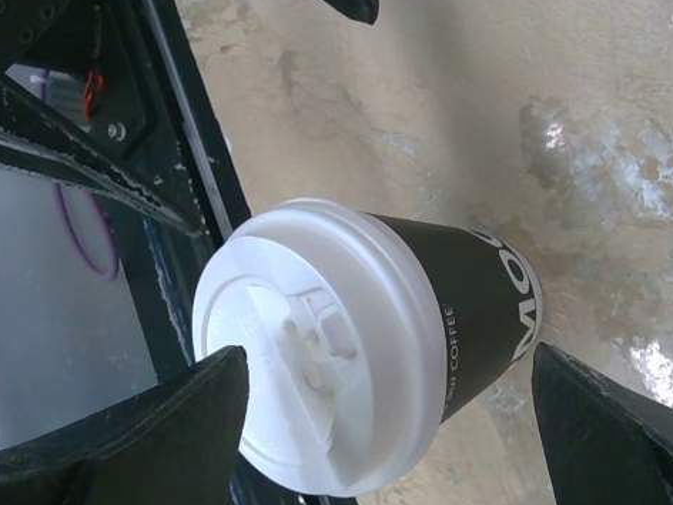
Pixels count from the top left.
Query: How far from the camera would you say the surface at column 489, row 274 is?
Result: It's 7.5in away.
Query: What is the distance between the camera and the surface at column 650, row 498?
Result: The surface at column 650, row 498 sits about 2.9in away.
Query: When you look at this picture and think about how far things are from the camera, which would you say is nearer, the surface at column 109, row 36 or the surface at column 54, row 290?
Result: The surface at column 109, row 36 sits closer.
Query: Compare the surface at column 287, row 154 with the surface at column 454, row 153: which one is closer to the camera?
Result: Looks like the surface at column 454, row 153.
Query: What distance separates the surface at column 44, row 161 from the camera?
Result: It's about 6.9in away.
